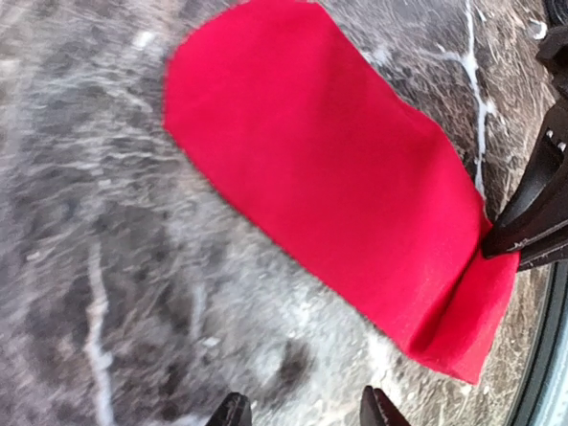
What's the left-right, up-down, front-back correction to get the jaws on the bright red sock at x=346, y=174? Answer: right by 1.4 cm / up by 5.6 cm / forward by 4.9 cm
